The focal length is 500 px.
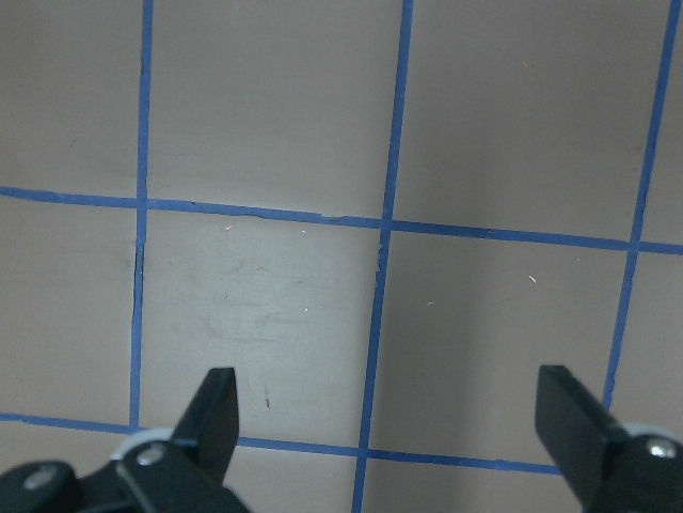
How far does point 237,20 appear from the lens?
0.462 metres

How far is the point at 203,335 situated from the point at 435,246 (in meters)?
0.249

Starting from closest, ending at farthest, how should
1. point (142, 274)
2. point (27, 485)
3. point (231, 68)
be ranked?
point (27, 485) → point (231, 68) → point (142, 274)

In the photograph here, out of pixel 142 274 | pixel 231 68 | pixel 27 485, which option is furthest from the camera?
pixel 142 274

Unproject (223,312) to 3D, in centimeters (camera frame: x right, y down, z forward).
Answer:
(-12.7, 5.8, 50.0)

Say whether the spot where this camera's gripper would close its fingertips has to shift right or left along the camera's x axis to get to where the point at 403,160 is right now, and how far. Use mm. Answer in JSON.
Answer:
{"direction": "right", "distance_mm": 39}

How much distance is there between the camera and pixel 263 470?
1.715 feet

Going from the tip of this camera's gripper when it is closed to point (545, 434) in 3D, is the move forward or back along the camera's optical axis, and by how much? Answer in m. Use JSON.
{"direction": "back", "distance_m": 0.021}

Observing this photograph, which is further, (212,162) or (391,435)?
(391,435)

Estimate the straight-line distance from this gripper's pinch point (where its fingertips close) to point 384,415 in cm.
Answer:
37.4

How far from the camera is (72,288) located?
500 mm

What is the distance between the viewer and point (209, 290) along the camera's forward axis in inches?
19.59

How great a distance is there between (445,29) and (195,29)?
0.231 metres

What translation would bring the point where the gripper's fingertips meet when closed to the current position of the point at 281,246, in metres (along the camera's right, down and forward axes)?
(-0.079, -0.047, 0.331)

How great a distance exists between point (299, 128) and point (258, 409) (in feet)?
0.936

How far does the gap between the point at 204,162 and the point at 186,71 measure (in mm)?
86

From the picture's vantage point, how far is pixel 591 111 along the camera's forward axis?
46.5cm

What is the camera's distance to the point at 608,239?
0.481 m

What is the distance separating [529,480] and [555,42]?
43.3 centimetres

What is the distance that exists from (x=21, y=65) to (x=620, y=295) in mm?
617

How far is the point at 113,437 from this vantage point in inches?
20.53

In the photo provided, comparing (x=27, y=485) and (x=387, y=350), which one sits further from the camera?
(x=387, y=350)

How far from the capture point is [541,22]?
456 millimetres

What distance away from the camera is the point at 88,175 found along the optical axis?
0.484 m

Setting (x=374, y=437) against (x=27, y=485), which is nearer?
(x=27, y=485)

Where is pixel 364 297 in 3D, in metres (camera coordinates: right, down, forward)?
(0.014, 0.042, 0.495)

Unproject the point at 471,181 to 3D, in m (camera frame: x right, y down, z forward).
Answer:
(0.115, -0.070, 0.477)
